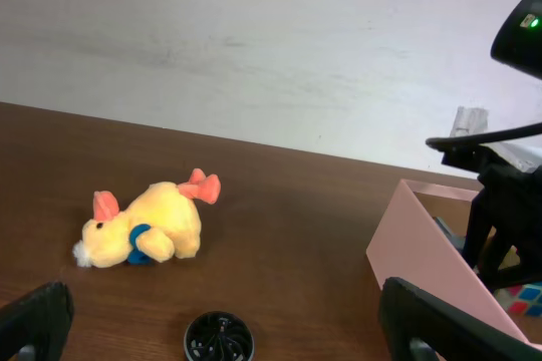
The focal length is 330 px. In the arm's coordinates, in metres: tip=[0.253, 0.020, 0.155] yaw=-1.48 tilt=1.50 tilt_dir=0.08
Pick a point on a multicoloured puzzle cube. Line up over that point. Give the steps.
Multicoloured puzzle cube: at (522, 300)
Spot straight below the gripper: below the picture
Offset right in the picture ≈ 0.318 m
Offset up in the picture ≈ 0.155 m
Picture right, in the arm's axes = (cos(yaw), sin(yaw)) = (cos(-1.48), sin(-1.48)) = (0.091, -0.996)
Picture up, in the arm's axes = (-sin(yaw), cos(yaw)) = (0.996, 0.091)
Move = offset right × picture right + offset up × picture up = 0.318 × (0.091, -0.996) + 0.155 × (0.996, 0.091) = (0.183, -0.303) m
New position = tip + move = (0.253, 0.020) + (0.183, -0.303) = (0.436, -0.283) m
Distance to move = √(0.183² + (-0.303)²) = 0.354 m
Lined up already (within 0.02 m)? 0.354 ≥ 0.02, so no
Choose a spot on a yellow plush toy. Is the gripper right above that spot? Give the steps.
Yellow plush toy: at (145, 234)
Spot straight below the gripper: below the picture
Offset right in the picture ≈ -0.059 m
Offset up in the picture ≈ 0.162 m
Picture right, in the arm's axes = (cos(yaw), sin(yaw)) = (cos(-1.48), sin(-1.48)) = (0.091, -0.996)
Picture up, in the arm's axes = (-sin(yaw), cos(yaw)) = (0.996, 0.091)
Move = offset right × picture right + offset up × picture up = -0.059 × (0.091, -0.996) + 0.162 × (0.996, 0.091) = (0.156, 0.074) m
New position = tip + move = (0.253, 0.020) + (0.156, 0.074) = (0.409, 0.094) m
Distance to move = √(0.156² + 0.074²) = 0.173 m
Lined up (within 0.02 m)? 0.173 ≥ 0.02, so no
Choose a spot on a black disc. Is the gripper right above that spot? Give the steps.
Black disc: at (219, 340)
Spot straight below the gripper: below the picture
Offset right in the picture ≈ 0.014 m
Offset up in the picture ≈ 0.077 m
Picture right, in the arm's axes = (cos(yaw), sin(yaw)) = (cos(-1.48), sin(-1.48)) = (0.091, -0.996)
Picture up, in the arm's axes = (-sin(yaw), cos(yaw)) = (0.996, 0.091)
Move = offset right × picture right + offset up × picture up = 0.014 × (0.091, -0.996) + 0.077 × (0.996, 0.091) = (0.078, -0.007) m
New position = tip + move = (0.253, 0.020) + (0.078, -0.007) = (0.331, 0.013) m
Distance to move = √(0.078² + (-0.007)²) = 0.078 m
Lined up (within 0.02 m)? 0.078 ≥ 0.02, so no
